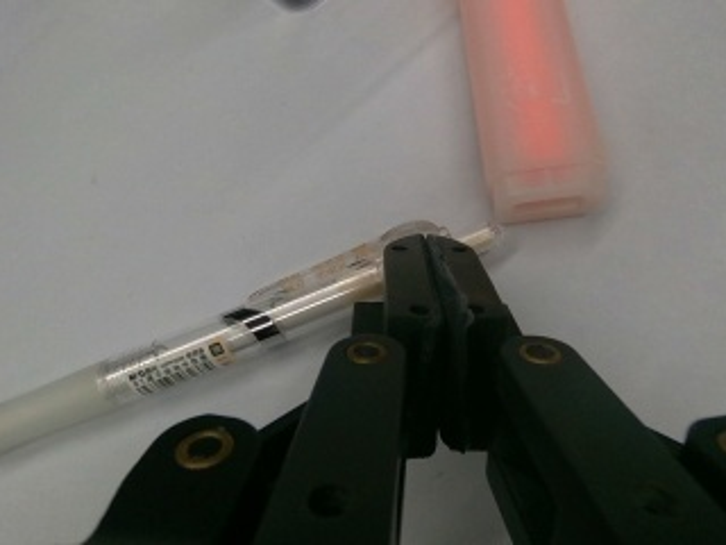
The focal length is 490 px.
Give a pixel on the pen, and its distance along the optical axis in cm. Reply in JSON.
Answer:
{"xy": [205, 346], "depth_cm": 11.7}

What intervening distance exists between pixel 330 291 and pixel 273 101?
2.98 inches

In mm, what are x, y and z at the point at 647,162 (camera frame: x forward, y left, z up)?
(115, -69, 27)

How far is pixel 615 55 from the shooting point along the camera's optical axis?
129 mm

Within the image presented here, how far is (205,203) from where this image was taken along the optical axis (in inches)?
5.55

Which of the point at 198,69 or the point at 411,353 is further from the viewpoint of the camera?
the point at 198,69

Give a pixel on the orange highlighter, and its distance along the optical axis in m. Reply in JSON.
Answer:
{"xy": [532, 107], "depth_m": 0.110}

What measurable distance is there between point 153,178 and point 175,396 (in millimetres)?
67

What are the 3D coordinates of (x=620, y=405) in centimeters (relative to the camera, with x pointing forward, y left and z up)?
(6.0, -3.2, -1.7)

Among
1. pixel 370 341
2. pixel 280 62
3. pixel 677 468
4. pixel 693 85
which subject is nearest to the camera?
pixel 677 468

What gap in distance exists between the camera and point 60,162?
0.16m

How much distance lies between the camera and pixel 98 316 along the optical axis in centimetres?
13.4

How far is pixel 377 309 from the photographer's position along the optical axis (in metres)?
0.09

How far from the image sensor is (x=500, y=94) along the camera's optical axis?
0.11m

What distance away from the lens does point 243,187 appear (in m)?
0.14

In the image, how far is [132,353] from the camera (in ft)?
0.40

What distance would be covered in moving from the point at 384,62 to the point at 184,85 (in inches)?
2.58

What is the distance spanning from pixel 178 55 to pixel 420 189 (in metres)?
0.10

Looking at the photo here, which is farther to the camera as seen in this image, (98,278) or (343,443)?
(98,278)
